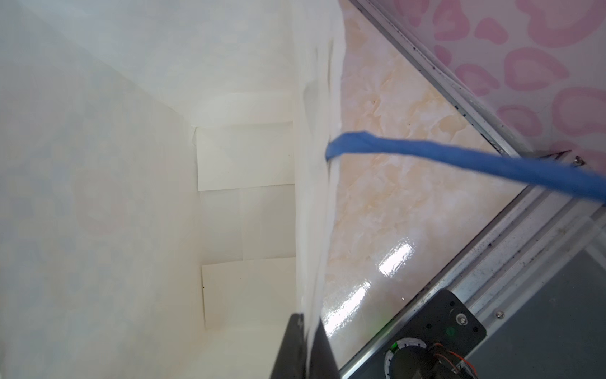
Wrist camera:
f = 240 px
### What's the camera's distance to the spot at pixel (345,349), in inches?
Approximately 12.8 inches.

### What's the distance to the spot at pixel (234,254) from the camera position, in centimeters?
Approximately 33.6 centimeters.

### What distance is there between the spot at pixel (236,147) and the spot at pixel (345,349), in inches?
Approximately 11.8 inches.

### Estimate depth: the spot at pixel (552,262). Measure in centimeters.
Approximately 30.6 centimeters.

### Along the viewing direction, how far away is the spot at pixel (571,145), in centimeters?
Approximately 30.8 centimeters.

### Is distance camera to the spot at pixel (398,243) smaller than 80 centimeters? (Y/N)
Y.

